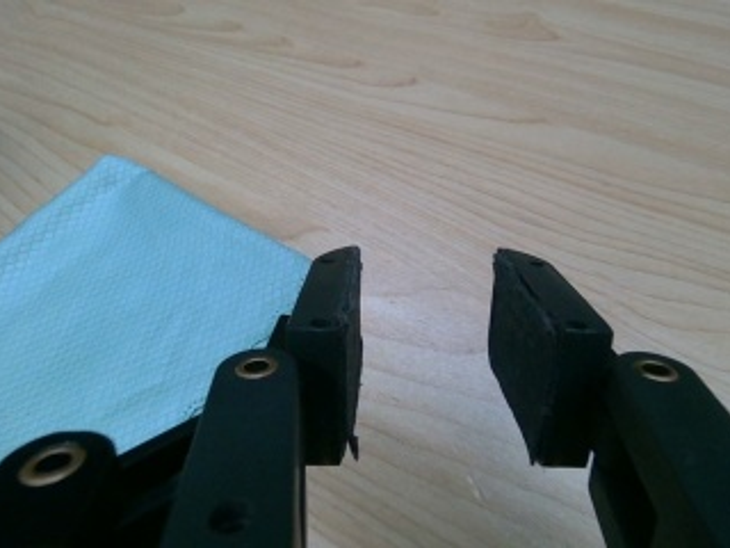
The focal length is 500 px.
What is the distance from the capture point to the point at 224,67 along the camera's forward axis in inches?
10.51

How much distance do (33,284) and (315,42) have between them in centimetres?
18.0

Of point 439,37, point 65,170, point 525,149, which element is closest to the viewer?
point 525,149

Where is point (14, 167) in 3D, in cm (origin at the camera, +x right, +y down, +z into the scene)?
(-16.6, -5.0, 24.1)

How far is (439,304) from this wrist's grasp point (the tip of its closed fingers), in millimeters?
58

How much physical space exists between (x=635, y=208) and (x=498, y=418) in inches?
3.85

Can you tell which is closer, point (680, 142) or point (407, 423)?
point (407, 423)

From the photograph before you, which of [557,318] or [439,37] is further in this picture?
[439,37]

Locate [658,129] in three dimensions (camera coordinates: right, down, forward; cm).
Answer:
(12.3, -6.1, 20.1)

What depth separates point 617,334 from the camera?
0.503 feet

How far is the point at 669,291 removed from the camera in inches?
6.27

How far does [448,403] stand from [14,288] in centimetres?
17.2

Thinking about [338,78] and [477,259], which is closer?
[477,259]

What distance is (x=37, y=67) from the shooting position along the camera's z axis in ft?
0.95

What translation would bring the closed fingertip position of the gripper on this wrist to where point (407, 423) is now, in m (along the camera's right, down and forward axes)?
(-0.001, 0.038, 0.035)

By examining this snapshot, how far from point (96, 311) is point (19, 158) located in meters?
0.11

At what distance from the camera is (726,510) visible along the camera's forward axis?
4.6 cm

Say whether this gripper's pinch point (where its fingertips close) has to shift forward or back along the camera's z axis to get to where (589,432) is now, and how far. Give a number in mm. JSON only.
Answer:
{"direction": "back", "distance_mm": 39}

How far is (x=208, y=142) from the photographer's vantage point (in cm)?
23.3

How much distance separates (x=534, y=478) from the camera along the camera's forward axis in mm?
134

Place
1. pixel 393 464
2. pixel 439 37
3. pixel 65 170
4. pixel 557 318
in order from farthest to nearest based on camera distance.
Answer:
pixel 439 37 → pixel 65 170 → pixel 393 464 → pixel 557 318

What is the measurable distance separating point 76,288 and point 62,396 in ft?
0.15

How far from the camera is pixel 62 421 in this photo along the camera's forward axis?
0.16 meters

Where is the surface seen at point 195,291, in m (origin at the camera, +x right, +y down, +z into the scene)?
(-0.062, 0.006, 0.185)

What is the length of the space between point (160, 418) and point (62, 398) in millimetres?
39

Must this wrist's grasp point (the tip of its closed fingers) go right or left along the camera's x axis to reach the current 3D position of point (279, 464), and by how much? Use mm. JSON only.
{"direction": "left", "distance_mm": 23}

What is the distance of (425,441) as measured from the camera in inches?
5.65
